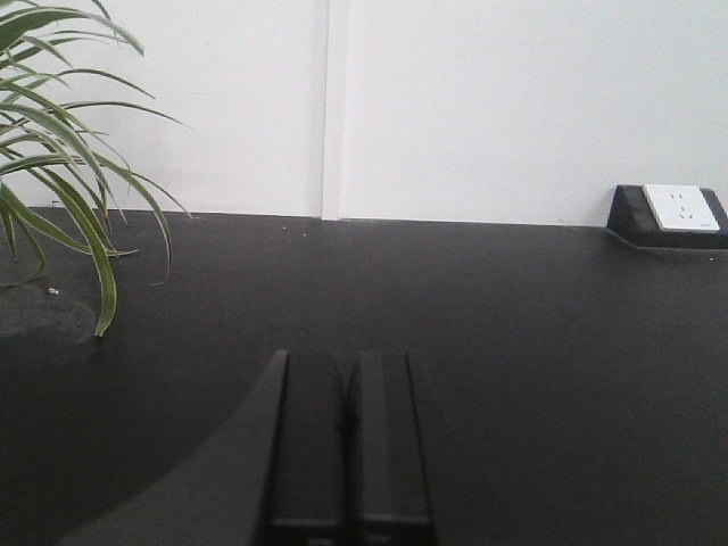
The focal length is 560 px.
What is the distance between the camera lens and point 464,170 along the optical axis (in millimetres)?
832

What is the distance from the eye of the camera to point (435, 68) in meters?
0.780

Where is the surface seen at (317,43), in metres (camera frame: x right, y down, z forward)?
(-0.045, -0.275, 0.757)

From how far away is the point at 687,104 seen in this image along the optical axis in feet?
2.665

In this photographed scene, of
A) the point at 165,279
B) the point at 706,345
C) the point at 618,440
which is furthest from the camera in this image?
the point at 165,279

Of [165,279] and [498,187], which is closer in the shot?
[165,279]

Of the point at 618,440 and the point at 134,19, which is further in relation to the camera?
the point at 134,19

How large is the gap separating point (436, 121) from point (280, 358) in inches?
28.94

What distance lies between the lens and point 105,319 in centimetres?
49.8

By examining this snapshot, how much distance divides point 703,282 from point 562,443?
1.338 ft

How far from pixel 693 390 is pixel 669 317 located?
14.4cm

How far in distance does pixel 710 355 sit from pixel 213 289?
474 millimetres

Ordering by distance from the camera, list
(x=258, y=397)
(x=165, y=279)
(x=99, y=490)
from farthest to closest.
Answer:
(x=165, y=279), (x=99, y=490), (x=258, y=397)

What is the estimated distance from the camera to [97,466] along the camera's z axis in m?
0.339

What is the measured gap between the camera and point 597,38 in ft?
2.545

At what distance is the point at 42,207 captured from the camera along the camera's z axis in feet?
2.685

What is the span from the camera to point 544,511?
325 mm

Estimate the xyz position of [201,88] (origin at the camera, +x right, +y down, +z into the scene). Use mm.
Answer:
(-203, -219, 768)

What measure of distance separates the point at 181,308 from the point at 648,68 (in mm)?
702

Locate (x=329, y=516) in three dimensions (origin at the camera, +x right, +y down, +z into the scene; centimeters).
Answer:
(-0.3, 3.5, 7.5)

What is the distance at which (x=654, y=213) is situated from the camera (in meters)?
0.804

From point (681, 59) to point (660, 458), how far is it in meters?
0.635

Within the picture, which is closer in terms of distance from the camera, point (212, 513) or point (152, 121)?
point (212, 513)
